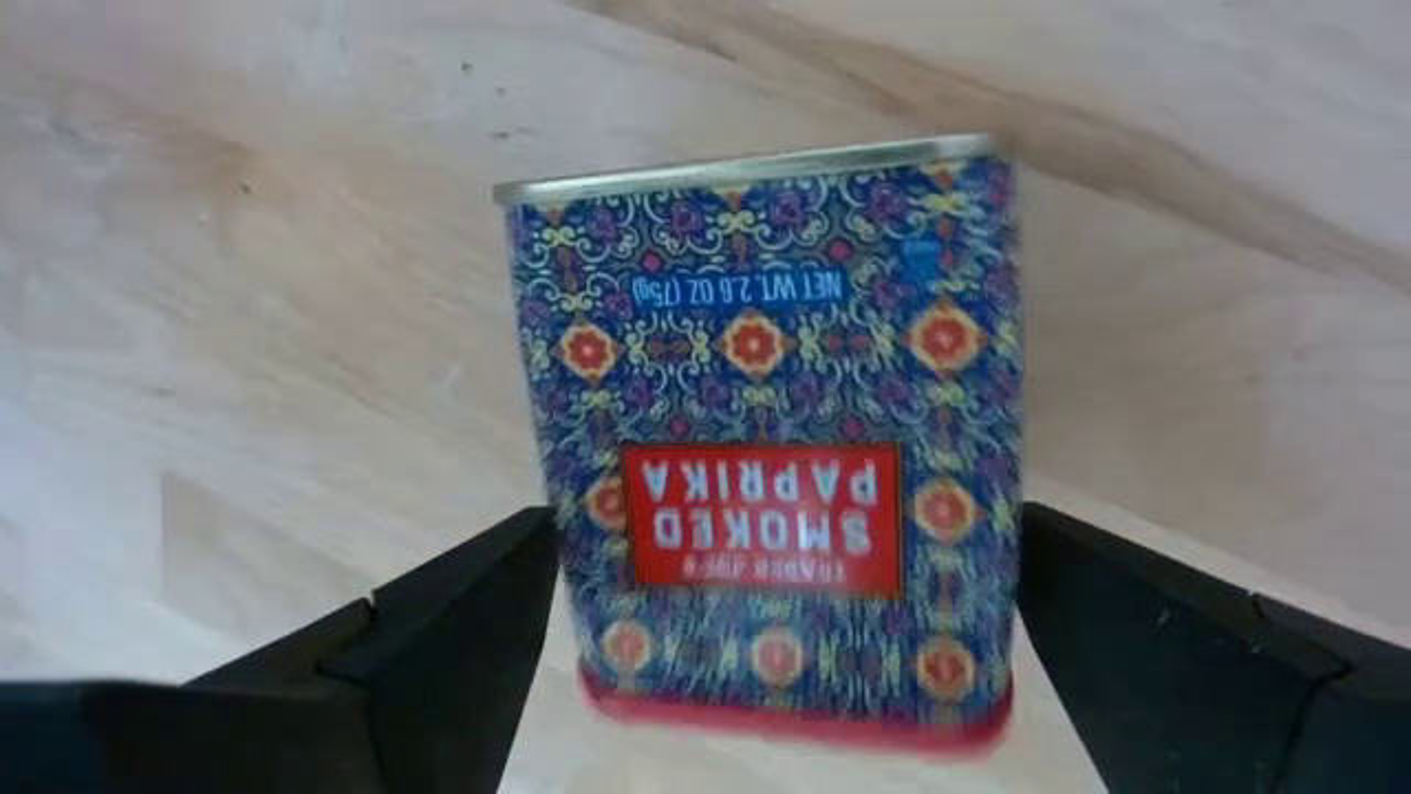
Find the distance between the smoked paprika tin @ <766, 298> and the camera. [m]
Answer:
0.084m.
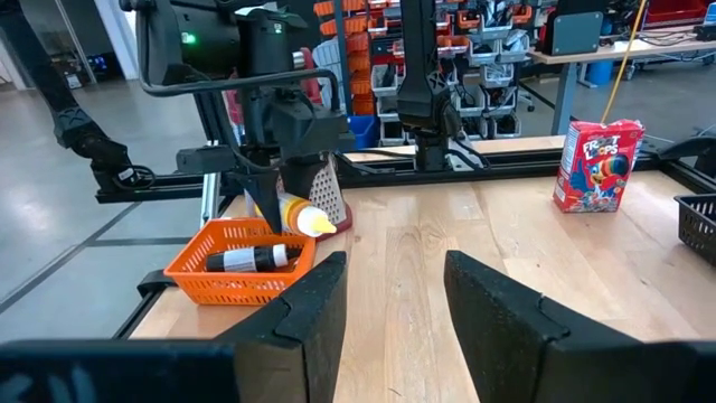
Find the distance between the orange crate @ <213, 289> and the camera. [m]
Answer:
0.392m.
